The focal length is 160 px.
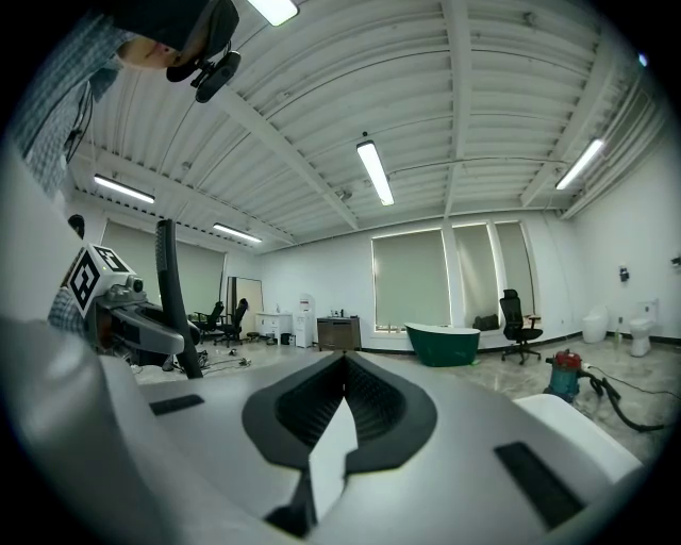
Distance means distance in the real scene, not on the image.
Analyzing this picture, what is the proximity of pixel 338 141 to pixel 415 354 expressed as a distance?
12.765 ft

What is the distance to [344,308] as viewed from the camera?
3787mm

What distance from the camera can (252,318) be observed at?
451.0 centimetres

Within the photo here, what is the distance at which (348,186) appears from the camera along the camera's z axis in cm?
231.4

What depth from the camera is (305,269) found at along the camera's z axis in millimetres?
4429

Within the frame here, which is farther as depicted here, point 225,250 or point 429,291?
point 225,250

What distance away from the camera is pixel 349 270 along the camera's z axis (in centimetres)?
391.5

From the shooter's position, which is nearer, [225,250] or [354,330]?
[354,330]

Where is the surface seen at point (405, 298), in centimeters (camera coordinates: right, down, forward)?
(137.4, 66.2, 335.1)

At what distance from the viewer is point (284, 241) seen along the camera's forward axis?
4.240 metres

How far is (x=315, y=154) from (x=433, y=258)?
9.958 feet

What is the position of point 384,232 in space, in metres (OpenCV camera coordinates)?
(0.992, -0.870, 3.735)

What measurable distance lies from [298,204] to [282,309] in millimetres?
3072

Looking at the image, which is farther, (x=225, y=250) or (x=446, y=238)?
(x=225, y=250)

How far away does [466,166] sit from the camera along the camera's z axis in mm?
1851

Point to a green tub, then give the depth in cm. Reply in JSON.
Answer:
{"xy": [448, 344], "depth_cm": 213.9}

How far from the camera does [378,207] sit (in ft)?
10.408

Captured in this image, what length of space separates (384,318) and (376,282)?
853mm
